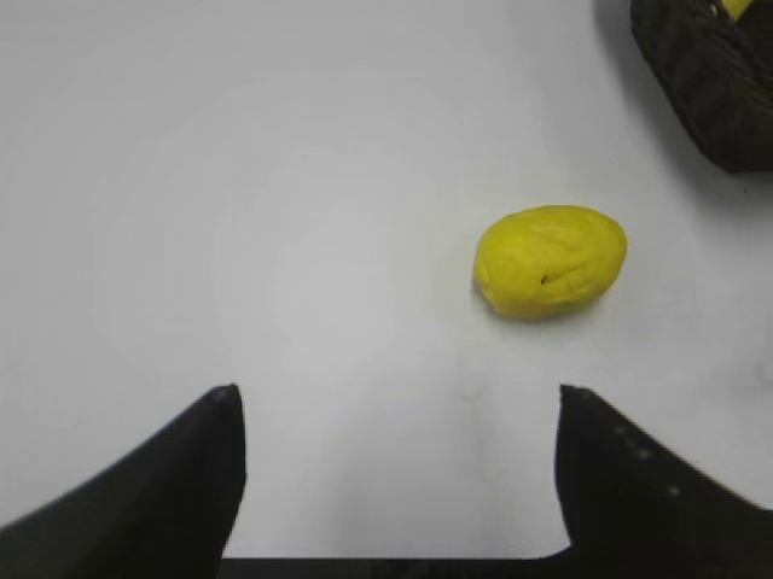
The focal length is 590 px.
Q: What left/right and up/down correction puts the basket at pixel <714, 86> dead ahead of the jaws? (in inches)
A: 6.8 in right, then 2.1 in up
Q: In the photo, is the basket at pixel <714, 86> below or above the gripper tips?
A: above
